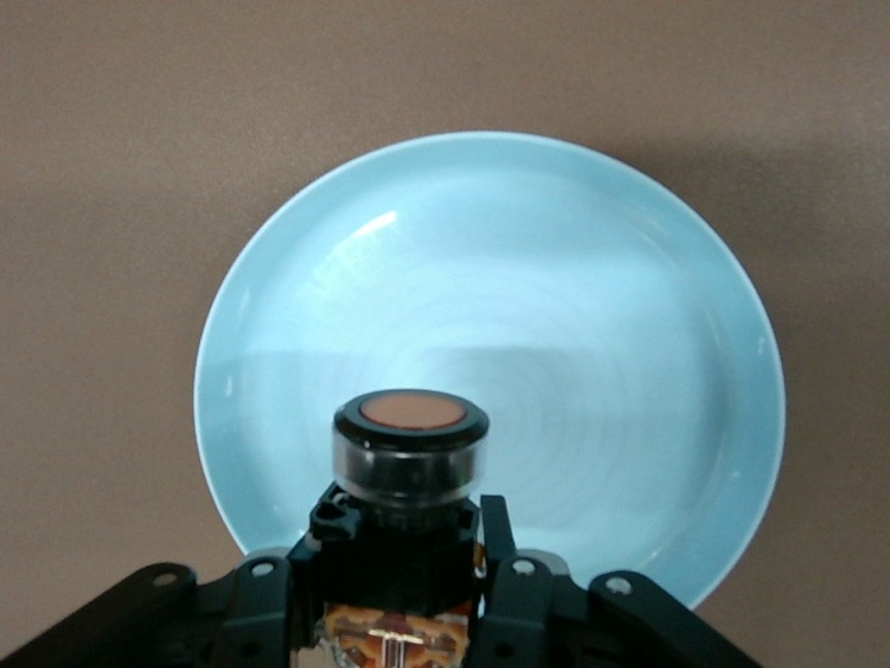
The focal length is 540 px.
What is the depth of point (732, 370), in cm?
16.4
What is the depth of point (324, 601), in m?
0.12
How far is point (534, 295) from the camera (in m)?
0.17
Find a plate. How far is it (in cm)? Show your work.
Location: (511, 272)
Opposite edges: (207, 321), (783, 391)
Apparent size = √((783 − 207)² + (391 − 321)²) = 580 px
Physical size ≈ 17.6 cm
Depth = focal length × physical size / apparent size = 540 × 17.6 / 580 = 16.4 cm
